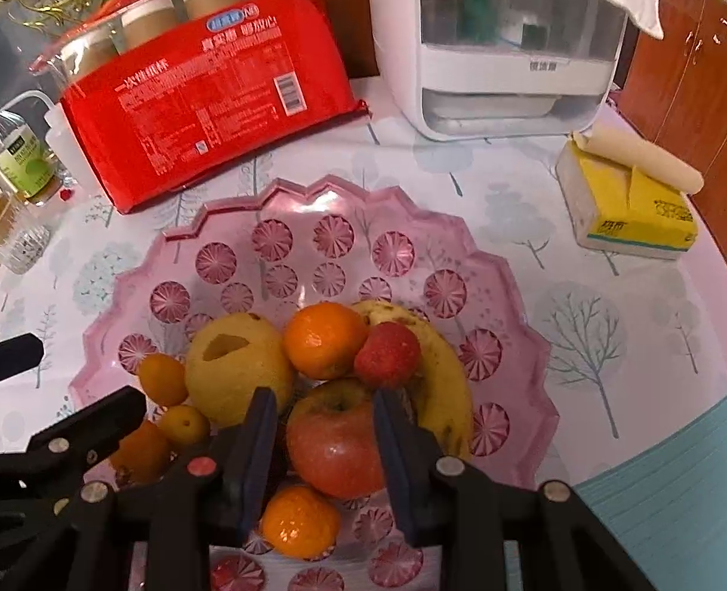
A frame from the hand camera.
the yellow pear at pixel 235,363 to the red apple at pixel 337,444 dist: 68 millimetres
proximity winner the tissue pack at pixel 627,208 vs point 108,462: point 108,462
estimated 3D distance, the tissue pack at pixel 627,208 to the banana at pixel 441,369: 220 millimetres
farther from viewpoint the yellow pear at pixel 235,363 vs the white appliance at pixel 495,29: the white appliance
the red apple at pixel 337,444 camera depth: 166 millimetres
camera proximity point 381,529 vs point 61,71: point 381,529
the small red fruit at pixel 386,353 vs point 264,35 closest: the small red fruit at pixel 386,353
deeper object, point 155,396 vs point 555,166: point 555,166
